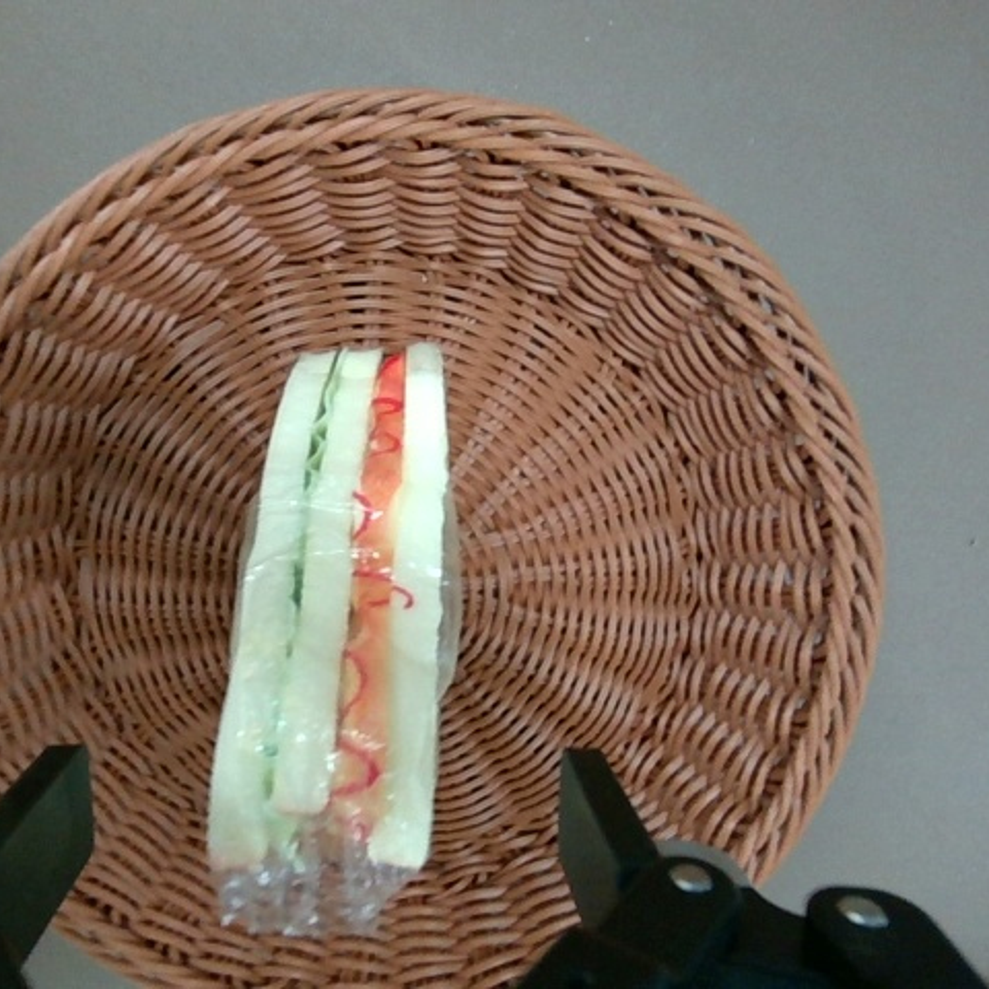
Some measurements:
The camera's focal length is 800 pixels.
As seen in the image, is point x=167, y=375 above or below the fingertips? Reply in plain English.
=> Point x=167, y=375 appears above the fingertips in the image.
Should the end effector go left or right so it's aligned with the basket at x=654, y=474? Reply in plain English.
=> To grasp the basket at x=654, y=474, the jaws have to slide right.
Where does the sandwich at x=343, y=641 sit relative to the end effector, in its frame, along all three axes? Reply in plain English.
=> Using the gripper's own axes, the move from the fingertips to the sandwich at x=343, y=641 is 0.1 centimetres right, 1.6 centimetres up and 2.8 centimetres forward.
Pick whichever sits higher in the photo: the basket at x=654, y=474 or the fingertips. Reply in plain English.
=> In the photo, the basket at x=654, y=474 appears higher than the fingertips.
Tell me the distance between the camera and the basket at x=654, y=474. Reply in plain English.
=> The distance between the lens and the basket at x=654, y=474 is 27.0 centimetres.
